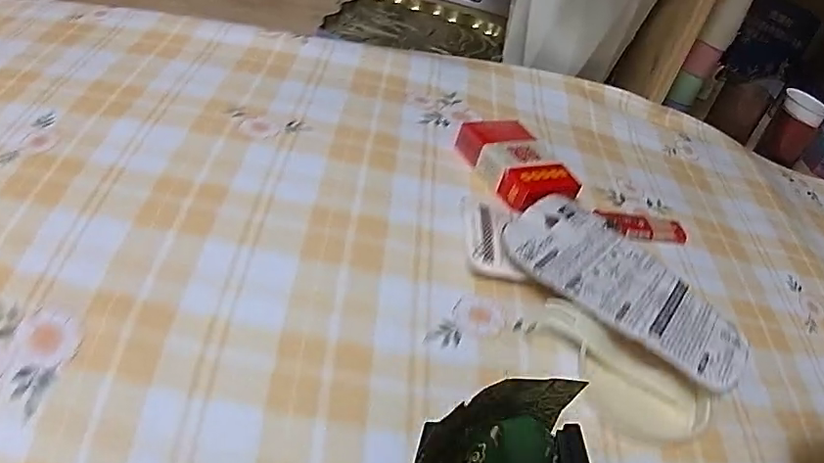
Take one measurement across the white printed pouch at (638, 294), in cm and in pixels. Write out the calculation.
True size: about 17.2 cm
Edge pixels: (510, 214), (744, 361)
Size in the image = sqrt((744 - 510)^2 + (361 - 214)^2) = 276 px
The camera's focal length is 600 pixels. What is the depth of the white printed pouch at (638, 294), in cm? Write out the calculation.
Distance = focal length * true size / size in the image = 600 * 17.2 / 276 = 37.4 cm
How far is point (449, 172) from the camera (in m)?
0.44
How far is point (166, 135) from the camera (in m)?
0.36
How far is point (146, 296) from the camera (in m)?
0.27
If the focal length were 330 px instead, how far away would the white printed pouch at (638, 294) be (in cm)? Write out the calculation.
Distance = focal length * true size / size in the image = 330 * 17.2 / 276 = 20.6 cm
